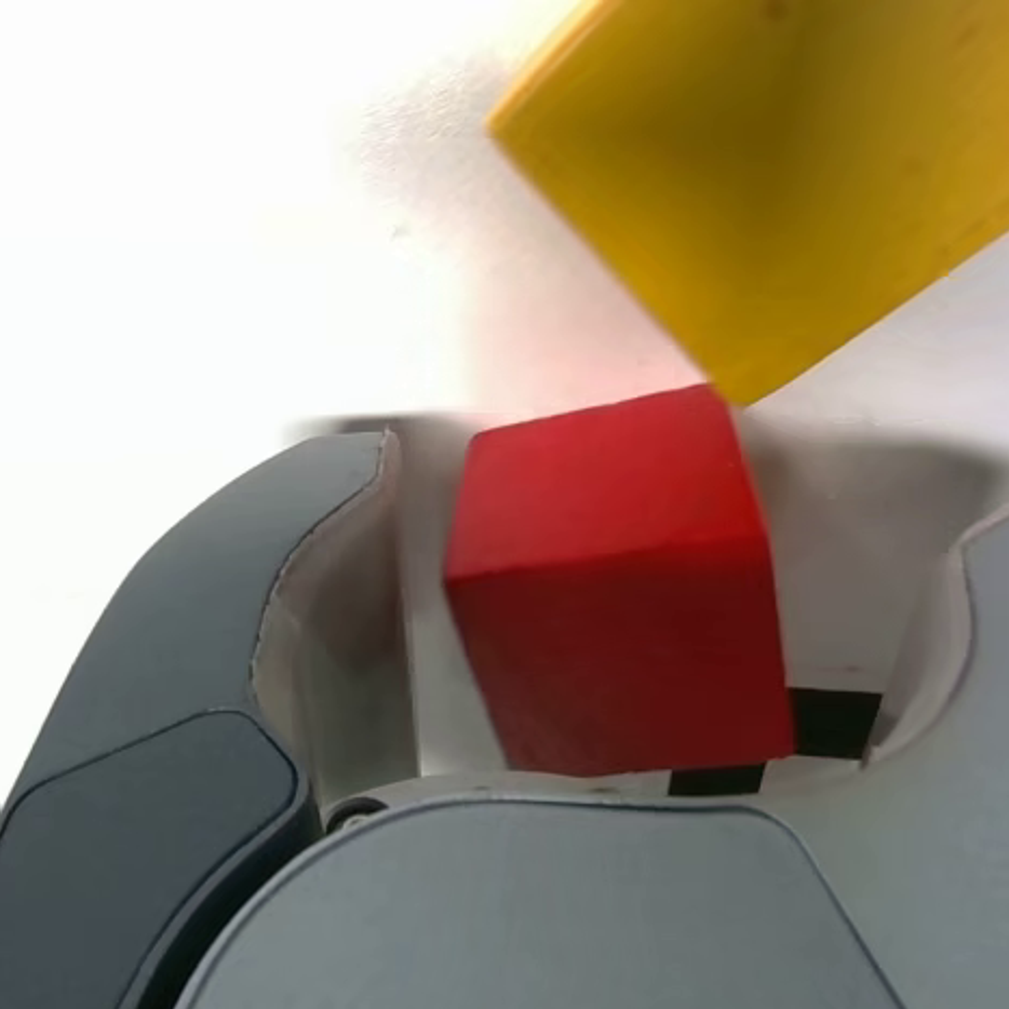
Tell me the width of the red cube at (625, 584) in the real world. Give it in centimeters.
3.9 cm
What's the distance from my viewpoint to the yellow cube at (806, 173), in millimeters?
77 mm
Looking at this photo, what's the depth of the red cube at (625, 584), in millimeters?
103 mm
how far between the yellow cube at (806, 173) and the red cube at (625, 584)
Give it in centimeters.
4.8 cm
